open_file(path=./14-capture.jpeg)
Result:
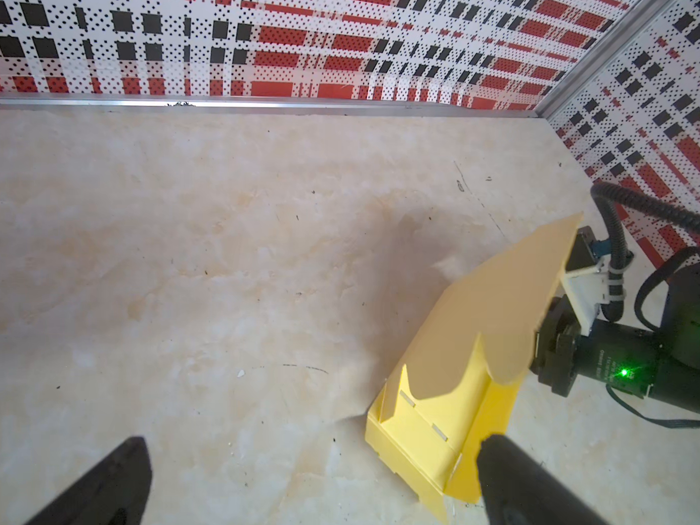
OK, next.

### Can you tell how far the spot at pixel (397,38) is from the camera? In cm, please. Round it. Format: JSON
{"result_cm": 55}

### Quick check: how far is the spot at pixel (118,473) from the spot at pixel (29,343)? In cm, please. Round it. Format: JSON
{"result_cm": 27}

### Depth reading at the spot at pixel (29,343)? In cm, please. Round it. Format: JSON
{"result_cm": 25}

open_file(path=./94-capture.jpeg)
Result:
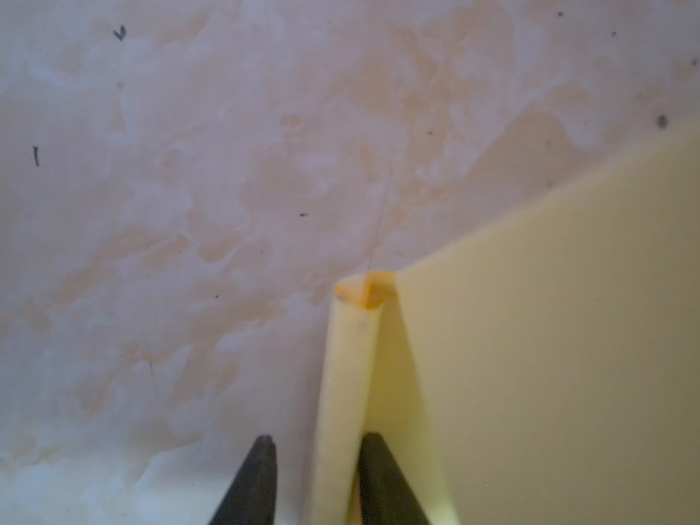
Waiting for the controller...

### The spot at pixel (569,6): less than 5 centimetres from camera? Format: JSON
{"result": false}

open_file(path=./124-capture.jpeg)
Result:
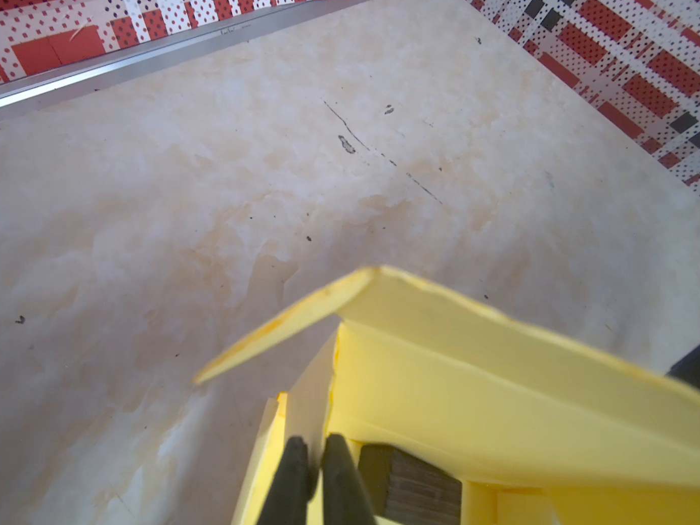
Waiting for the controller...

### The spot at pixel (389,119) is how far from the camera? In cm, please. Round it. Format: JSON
{"result_cm": 35}

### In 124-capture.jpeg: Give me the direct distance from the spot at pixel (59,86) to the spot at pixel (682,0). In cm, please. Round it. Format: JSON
{"result_cm": 69}

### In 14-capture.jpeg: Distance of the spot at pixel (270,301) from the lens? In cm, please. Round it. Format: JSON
{"result_cm": 35}

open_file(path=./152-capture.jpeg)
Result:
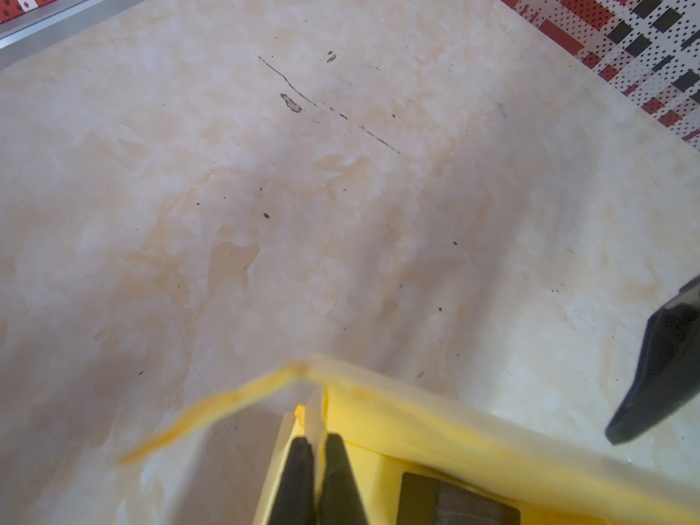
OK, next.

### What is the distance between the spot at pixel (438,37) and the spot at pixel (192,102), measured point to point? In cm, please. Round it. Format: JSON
{"result_cm": 29}

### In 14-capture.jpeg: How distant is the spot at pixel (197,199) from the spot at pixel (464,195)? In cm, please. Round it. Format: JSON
{"result_cm": 41}

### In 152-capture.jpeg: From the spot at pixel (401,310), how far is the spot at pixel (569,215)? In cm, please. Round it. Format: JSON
{"result_cm": 22}

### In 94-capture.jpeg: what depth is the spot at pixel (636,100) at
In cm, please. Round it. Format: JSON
{"result_cm": 12}

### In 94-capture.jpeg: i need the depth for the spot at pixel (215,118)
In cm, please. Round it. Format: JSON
{"result_cm": 11}

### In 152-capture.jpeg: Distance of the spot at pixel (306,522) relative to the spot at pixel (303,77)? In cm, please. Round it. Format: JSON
{"result_cm": 31}

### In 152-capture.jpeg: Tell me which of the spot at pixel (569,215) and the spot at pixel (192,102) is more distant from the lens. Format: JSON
{"result": "spot at pixel (569,215)"}

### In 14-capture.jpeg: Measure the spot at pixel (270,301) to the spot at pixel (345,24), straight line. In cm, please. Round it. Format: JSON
{"result_cm": 39}

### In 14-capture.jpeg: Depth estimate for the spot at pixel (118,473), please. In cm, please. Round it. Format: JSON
{"result_cm": 8}

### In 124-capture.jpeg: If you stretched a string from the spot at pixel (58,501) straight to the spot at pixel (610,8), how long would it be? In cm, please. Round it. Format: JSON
{"result_cm": 74}

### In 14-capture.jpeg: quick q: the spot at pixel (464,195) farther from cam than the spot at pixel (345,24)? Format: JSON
{"result": true}

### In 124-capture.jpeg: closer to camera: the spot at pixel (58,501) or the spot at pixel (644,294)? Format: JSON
{"result": "spot at pixel (58,501)"}

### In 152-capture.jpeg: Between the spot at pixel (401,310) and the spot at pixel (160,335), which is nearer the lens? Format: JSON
{"result": "spot at pixel (160,335)"}

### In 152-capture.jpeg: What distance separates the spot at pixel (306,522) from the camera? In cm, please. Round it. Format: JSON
{"result_cm": 6}

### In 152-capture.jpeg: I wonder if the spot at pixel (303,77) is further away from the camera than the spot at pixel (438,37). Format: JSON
{"result": false}

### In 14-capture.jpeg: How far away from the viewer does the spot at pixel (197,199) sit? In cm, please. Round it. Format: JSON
{"result_cm": 37}

